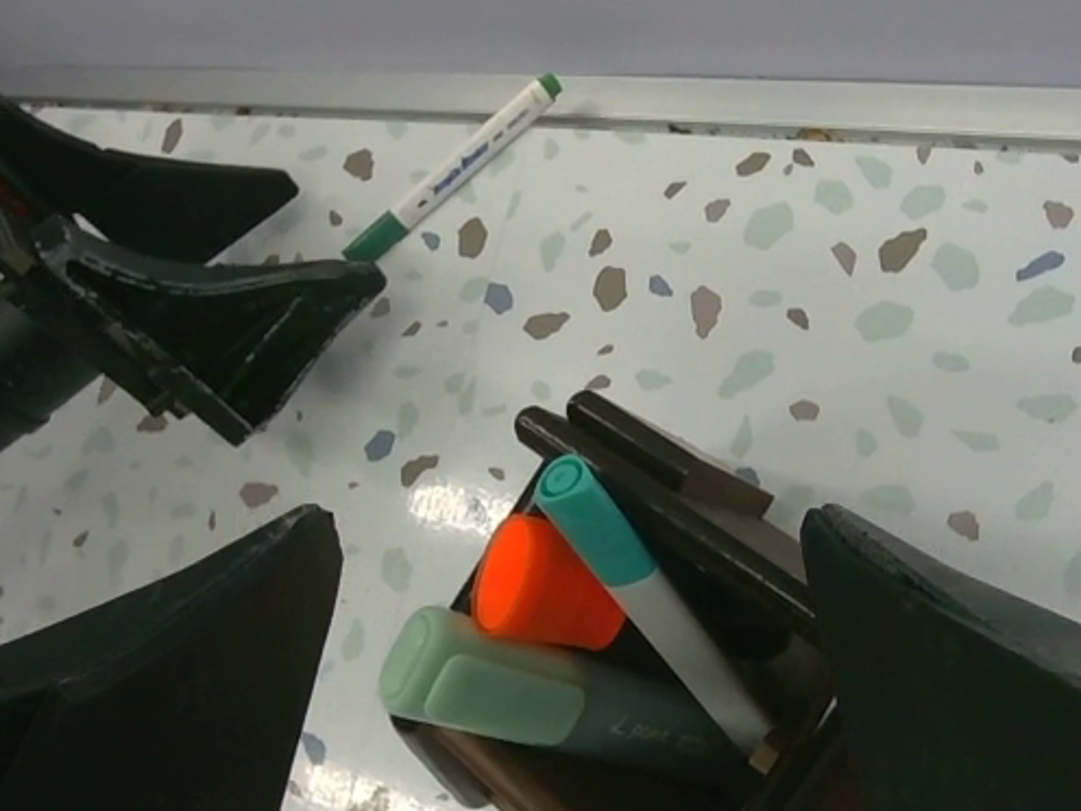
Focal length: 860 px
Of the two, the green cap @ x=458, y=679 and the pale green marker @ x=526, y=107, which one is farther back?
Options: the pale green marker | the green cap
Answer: the pale green marker
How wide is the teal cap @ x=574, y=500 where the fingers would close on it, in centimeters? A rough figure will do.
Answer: 1cm.
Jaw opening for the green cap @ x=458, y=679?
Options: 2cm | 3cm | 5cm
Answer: 2cm
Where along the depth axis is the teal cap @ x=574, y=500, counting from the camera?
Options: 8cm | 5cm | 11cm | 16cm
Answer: 16cm
